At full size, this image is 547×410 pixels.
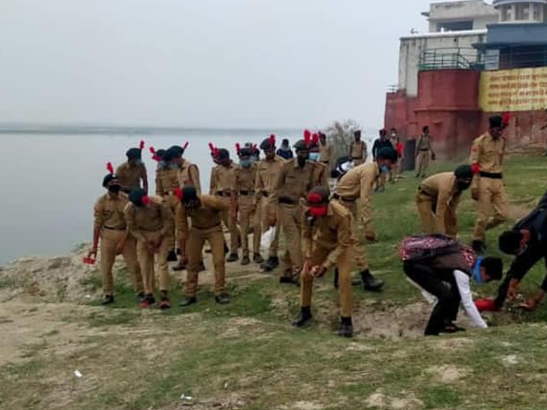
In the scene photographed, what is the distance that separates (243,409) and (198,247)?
460cm

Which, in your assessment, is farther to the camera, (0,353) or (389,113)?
(389,113)

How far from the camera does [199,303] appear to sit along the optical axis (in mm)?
9843

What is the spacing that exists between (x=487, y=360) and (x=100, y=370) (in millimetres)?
3497

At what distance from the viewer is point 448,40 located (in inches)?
1674

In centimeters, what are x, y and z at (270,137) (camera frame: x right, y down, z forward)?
(-4, -109, 1205)

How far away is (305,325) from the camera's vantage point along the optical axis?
8.21 m

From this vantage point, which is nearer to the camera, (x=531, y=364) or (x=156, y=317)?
(x=531, y=364)

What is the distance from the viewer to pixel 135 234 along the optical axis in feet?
33.1

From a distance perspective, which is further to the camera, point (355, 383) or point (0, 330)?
point (0, 330)

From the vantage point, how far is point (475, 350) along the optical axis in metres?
5.74

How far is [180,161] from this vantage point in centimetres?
1177

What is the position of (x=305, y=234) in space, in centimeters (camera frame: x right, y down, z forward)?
(34, 31, 779)

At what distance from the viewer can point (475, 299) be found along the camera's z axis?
27.0 feet

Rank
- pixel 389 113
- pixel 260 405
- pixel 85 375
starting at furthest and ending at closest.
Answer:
pixel 389 113
pixel 85 375
pixel 260 405

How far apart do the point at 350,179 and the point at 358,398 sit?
13.1 ft

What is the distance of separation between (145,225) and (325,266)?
10.9ft

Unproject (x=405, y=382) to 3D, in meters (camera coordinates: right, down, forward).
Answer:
(0.96, 1.29, 5.28)

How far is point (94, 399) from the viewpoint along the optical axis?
600 centimetres

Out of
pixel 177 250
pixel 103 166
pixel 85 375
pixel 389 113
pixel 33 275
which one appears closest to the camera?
pixel 85 375

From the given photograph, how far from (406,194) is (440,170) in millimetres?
7535

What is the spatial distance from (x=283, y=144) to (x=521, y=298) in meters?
7.26

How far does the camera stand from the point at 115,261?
43.1 ft
